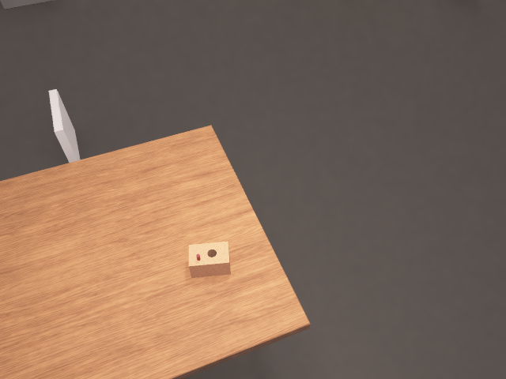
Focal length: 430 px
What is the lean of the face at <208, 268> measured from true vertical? 1°.
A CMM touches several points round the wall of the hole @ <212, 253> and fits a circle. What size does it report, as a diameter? 2 cm.
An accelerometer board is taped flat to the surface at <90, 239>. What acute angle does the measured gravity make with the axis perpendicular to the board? 0°.
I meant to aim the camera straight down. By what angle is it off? 40°.
